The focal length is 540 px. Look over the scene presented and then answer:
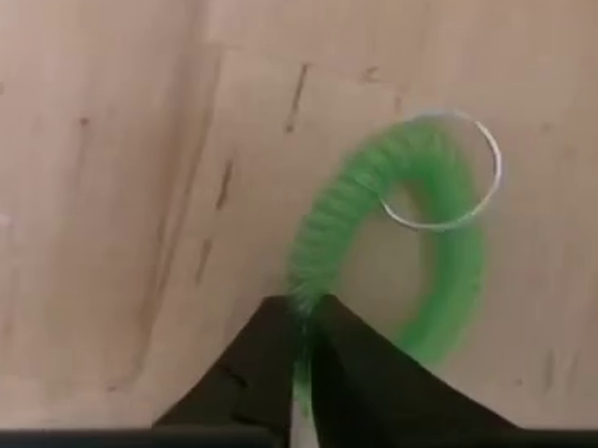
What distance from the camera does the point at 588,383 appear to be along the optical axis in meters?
0.12

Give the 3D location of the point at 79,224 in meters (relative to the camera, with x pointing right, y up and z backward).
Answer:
(-0.042, 0.000, -0.099)

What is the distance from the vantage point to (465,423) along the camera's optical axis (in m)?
0.06

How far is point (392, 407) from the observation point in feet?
0.21

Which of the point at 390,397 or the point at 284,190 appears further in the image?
the point at 284,190

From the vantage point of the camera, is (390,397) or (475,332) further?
(475,332)

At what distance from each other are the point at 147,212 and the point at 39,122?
2.6cm

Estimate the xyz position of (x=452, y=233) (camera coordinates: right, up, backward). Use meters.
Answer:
(0.030, -0.002, -0.110)

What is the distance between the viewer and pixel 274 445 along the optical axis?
35 mm

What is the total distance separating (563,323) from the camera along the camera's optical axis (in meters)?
0.12

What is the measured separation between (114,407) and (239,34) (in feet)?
0.25

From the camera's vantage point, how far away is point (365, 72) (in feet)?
0.34

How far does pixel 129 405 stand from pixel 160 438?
0.253 feet

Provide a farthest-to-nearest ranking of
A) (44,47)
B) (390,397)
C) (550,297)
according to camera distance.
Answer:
(550,297), (44,47), (390,397)

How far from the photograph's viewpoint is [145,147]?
3.90 inches

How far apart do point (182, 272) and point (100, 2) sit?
0.171 feet

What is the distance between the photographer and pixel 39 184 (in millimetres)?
97

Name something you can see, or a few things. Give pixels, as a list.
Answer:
- thin metal ring [442, 172]
